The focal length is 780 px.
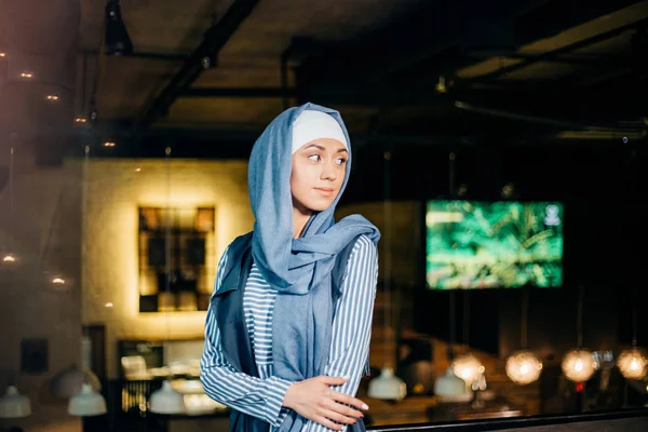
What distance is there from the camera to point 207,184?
215 inches

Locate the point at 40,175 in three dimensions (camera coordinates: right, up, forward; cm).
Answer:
(-177, 25, 486)

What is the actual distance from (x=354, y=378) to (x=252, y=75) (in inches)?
142

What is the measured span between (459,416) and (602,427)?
120 inches

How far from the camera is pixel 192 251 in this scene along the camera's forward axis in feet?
18.1

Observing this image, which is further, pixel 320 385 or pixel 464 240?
pixel 464 240

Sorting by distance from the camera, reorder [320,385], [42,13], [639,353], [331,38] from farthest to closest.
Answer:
[639,353] > [331,38] > [42,13] > [320,385]

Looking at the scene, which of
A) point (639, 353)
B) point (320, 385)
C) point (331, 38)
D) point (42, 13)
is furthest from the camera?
point (639, 353)

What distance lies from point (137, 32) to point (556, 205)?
3.99 m

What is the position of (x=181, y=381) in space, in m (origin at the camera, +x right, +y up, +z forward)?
(-1.02, -1.19, 5.57)

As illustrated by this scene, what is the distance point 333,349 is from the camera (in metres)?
1.58

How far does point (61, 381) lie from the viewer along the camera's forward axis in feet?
16.4

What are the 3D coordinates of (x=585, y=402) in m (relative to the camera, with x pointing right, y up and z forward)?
(2.29, -1.63, 6.80)

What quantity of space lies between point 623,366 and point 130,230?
13.6 feet

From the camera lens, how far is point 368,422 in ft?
20.1

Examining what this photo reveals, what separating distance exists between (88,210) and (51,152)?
45 centimetres

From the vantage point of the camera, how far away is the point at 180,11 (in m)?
4.26

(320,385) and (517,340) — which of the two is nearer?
(320,385)

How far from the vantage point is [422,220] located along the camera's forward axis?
645 centimetres

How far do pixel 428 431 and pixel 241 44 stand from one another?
2.57 meters

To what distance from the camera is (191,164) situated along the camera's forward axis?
5410 millimetres

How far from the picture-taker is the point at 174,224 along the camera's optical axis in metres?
5.54

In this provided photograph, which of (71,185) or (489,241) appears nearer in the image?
(71,185)
